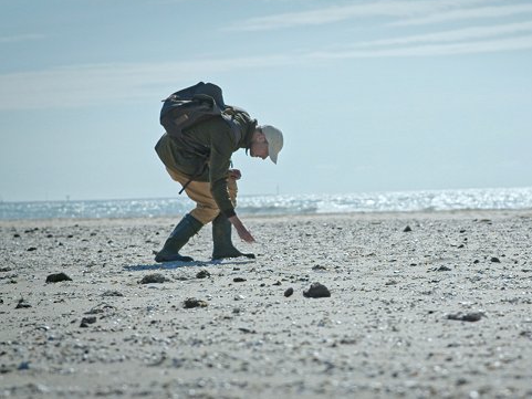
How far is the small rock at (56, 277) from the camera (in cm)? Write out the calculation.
Edge pixels: (45, 280), (70, 277)
True size ≈ 22.9 cm
Apparent size = √((70 - 45)² + (280 - 277)²) = 25 px
Focal length ≈ 1010 px
Depth = focal length · true size / apparent size = 1010 · 22.9 / 25 = 925.2 cm
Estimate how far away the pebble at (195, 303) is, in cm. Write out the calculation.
Edge pixels: (183, 304), (207, 303)
True size ≈ 16.8 cm
Apparent size = √((207 - 183)² + (304 - 303)²) = 24 px
Depth = focal length · true size / apparent size = 1010 · 16.8 / 24 = 707.0 cm
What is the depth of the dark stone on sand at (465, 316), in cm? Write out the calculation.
Edge pixels: (445, 317), (484, 315)
True size ≈ 23.2 cm
Apparent size = √((484 - 445)² + (317 - 315)²) = 39 px
Depth = focal length · true size / apparent size = 1010 · 23.2 / 39 = 600.8 cm
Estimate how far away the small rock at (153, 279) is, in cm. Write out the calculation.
Edge pixels: (139, 280), (168, 279)
True size ≈ 25.0 cm
Apparent size = √((168 - 139)² + (280 - 279)²) = 29 px
Depth = focal length · true size / apparent size = 1010 · 25.0 / 29 = 870.7 cm
